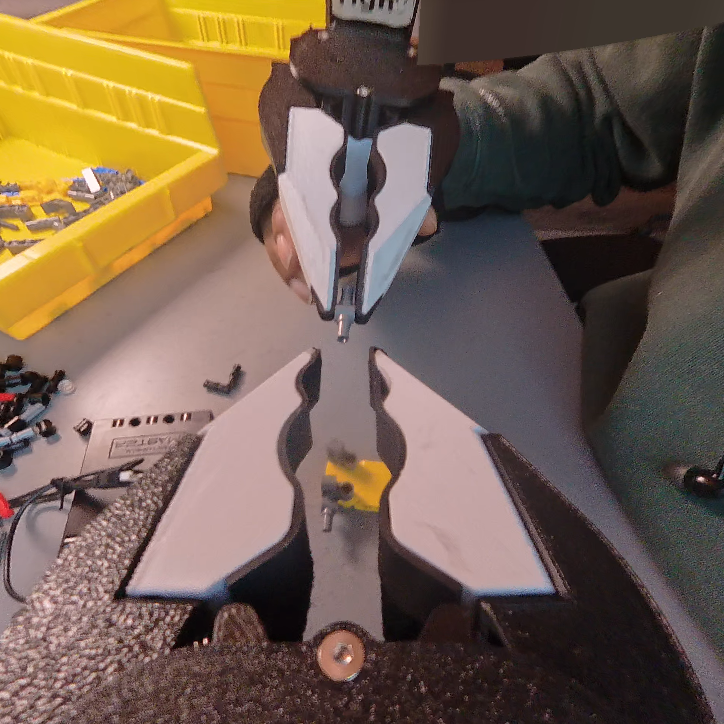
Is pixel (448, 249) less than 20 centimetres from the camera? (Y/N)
N
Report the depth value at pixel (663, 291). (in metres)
Around 0.213 metres.
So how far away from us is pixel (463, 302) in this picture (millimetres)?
Somewhere near 308 millimetres.
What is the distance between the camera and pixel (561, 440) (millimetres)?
About 231 millimetres.
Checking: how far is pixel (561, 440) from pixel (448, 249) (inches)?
My estimate is 7.4 inches.
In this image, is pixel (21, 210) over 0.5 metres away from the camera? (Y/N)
N
